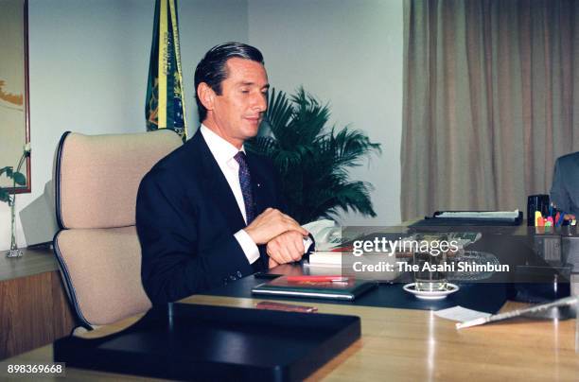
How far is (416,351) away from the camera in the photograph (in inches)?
37.9

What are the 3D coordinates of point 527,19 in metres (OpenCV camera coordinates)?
(1.65, -1.19, 4.40)

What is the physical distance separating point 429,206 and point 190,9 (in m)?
2.28

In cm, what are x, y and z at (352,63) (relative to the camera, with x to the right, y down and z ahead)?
(50, -101, 500)

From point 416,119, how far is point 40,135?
9.02 ft

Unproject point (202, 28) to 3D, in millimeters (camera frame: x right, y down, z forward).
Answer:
(-636, -1192, 4648)

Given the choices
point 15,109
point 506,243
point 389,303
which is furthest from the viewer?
point 15,109

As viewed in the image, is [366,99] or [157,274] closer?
[157,274]

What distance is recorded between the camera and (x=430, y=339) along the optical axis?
3.34 feet

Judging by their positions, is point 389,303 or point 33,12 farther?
point 33,12

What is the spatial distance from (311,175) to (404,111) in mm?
1022

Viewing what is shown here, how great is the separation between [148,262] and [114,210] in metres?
0.22

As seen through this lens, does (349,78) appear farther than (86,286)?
Yes

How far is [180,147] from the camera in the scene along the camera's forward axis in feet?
6.54

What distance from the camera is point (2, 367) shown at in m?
0.89

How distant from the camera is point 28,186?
2.98 meters

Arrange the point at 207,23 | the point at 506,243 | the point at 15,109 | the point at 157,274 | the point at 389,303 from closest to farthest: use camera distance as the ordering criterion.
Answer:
the point at 389,303, the point at 157,274, the point at 506,243, the point at 15,109, the point at 207,23

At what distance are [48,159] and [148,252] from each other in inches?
64.7

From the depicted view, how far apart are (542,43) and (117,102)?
2894 mm

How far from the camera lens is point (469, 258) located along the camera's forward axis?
5.38 ft

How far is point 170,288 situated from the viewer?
163cm

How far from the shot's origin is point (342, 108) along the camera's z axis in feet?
16.5

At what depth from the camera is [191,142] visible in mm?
2020
